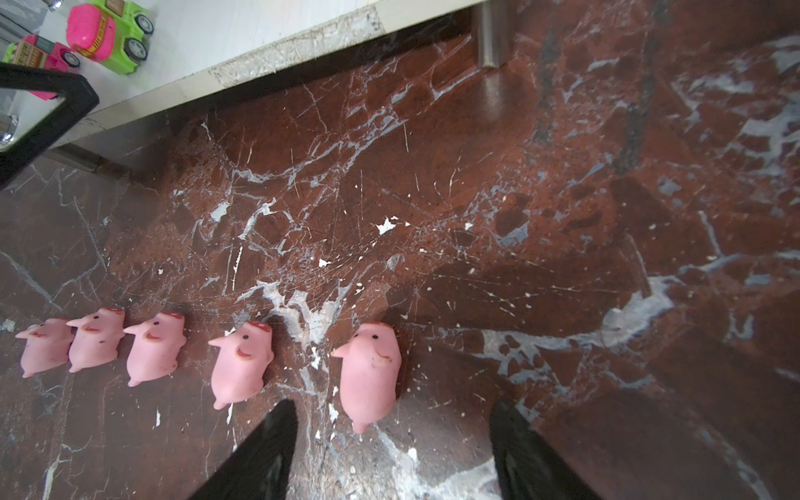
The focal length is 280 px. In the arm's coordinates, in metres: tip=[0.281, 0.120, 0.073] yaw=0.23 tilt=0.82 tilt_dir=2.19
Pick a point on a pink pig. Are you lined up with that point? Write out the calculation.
Pink pig: pixel (371, 353)
Spot straight below the gripper: (432, 384)
Error right in the image ≈ -0.025 m
Error up in the image ≈ 0.016 m
Image right, in the arm's axes = (cos(yaw), sin(yaw)) = (cos(0.23), sin(0.23)) = (0.974, 0.228)
Image up, in the arm's axes = (-sin(yaw), cos(yaw)) = (-0.228, 0.974)
Move = error right × image right + error up × image up = -0.025 × (0.974, 0.228) + 0.016 × (-0.228, 0.974) = (-0.028, 0.010) m
New position = tip + move = (0.281, 0.120) + (-0.028, 0.010) = (0.253, 0.130) m
Length of the move = √((-0.028)² + 0.010²) = 0.030 m
Lined up (within 0.02 m)? 0.030 ≥ 0.02, so no
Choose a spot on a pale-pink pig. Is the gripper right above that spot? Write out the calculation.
Pale-pink pig: pixel (159, 341)
Spot straight below the gripper: (432, 384)
Error right in the image ≈ -0.194 m
Error up in the image ≈ 0.023 m
Image right, in the arm's axes = (cos(yaw), sin(yaw)) = (cos(0.23), sin(0.23)) = (0.974, 0.228)
Image up, in the arm's axes = (-sin(yaw), cos(yaw)) = (-0.228, 0.974)
Move = error right × image right + error up × image up = -0.194 × (0.974, 0.228) + 0.023 × (-0.228, 0.974) = (-0.194, -0.022) m
New position = tip + move = (0.281, 0.120) + (-0.194, -0.022) = (0.087, 0.098) m
Length of the move = √((-0.194)² + (-0.022)²) = 0.195 m
Lined up (within 0.02 m)? 0.195 ≥ 0.02, so no
